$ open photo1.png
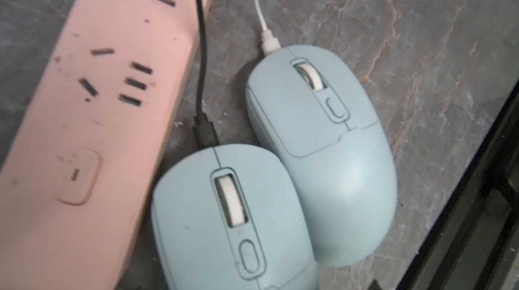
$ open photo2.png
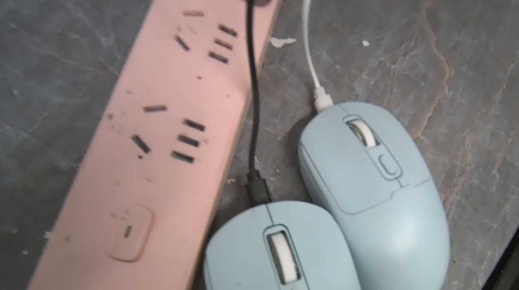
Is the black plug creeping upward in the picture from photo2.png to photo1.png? Yes.
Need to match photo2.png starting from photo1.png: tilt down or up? Up.
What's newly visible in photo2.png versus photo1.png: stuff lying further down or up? Up.
